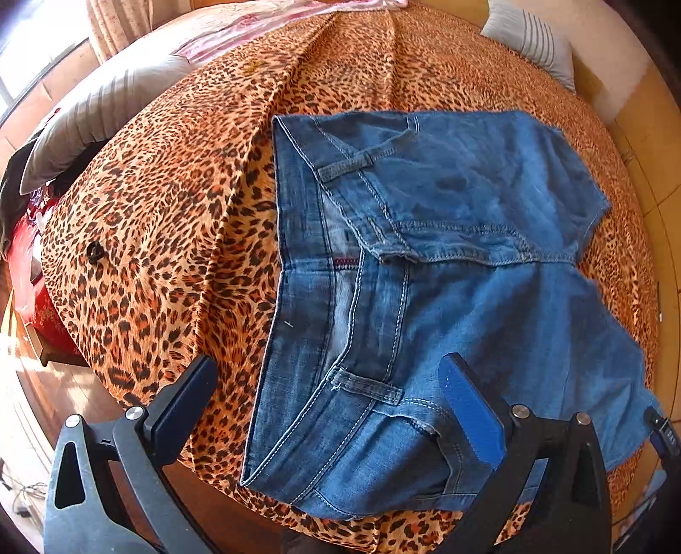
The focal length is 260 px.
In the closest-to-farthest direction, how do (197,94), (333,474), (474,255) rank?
1. (333,474)
2. (474,255)
3. (197,94)

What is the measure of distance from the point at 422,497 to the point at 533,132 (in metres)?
0.48

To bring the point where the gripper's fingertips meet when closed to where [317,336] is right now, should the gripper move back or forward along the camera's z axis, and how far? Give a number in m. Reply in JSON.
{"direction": "forward", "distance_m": 0.046}

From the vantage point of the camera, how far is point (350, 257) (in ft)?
0.65

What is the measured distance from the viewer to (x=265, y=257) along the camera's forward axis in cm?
20.9

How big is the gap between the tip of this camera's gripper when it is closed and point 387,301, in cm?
7.0

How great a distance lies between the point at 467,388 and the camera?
0.09m

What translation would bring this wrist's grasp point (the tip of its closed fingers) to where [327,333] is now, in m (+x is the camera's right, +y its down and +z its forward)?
(-0.003, 0.001, 0.047)

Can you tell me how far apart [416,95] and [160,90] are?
0.53 m

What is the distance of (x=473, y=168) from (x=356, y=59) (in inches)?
12.66

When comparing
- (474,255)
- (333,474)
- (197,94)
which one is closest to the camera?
(333,474)

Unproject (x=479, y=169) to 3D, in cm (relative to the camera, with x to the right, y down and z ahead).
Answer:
(16.3, -12.3, 23.5)

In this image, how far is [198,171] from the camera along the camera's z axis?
0.814 ft

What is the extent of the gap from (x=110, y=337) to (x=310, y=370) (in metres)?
0.20

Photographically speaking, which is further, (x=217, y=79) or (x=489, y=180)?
(x=217, y=79)

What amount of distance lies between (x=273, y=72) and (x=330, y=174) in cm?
28.2

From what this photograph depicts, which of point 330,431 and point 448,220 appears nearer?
point 330,431

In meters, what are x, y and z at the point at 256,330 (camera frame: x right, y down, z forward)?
(-0.056, 0.037, 0.189)

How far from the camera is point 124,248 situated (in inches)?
8.53

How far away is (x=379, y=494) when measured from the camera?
0.415 ft

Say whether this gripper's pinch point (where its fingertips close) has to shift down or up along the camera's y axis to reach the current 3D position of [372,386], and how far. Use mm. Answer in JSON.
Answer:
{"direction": "down", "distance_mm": 35}

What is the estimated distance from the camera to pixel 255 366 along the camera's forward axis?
0.591 feet

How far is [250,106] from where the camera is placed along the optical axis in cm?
29.0

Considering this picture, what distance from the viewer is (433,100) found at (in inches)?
12.06

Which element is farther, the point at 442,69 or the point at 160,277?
the point at 442,69

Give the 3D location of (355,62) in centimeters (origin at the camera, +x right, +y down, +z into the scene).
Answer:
(4.2, -38.7, 34.3)

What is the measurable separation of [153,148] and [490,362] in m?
0.46
